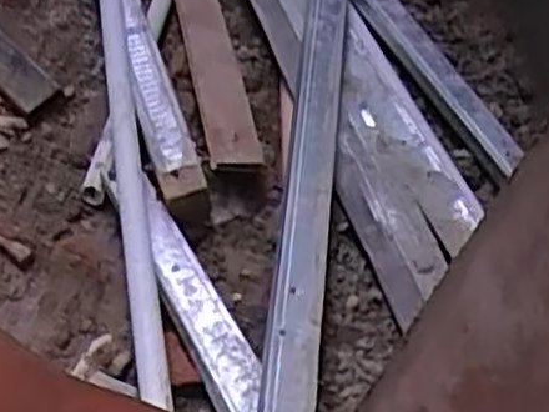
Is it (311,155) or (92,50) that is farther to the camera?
(92,50)

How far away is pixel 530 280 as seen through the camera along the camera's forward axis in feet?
1.203

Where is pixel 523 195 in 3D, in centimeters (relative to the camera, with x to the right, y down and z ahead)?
(9.5, -0.4, 36.0)

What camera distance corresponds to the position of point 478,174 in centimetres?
66.3

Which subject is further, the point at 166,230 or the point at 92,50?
the point at 92,50

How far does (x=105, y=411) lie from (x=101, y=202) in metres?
0.369

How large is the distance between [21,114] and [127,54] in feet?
0.304

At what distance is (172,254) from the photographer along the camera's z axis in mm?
599

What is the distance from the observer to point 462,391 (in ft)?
1.365

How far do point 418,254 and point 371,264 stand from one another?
3.6 centimetres

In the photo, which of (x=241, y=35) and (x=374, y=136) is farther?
(x=241, y=35)

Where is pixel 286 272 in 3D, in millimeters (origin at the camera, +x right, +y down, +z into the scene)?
(7, 38, 538)

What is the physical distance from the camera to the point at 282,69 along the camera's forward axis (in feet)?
2.306

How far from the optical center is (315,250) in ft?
1.848

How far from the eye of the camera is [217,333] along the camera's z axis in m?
0.570

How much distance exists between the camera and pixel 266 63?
2.362 feet

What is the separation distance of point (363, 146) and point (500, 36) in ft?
0.563

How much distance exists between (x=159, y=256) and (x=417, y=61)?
0.250m

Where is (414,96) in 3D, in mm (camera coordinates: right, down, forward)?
(103, -80, 691)

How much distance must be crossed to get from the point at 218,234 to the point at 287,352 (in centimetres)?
14.4

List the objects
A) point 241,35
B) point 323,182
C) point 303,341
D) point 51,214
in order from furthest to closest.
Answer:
point 241,35
point 51,214
point 323,182
point 303,341

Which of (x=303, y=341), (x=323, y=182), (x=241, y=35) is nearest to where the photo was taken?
(x=303, y=341)

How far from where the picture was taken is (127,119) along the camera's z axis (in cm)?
65.2
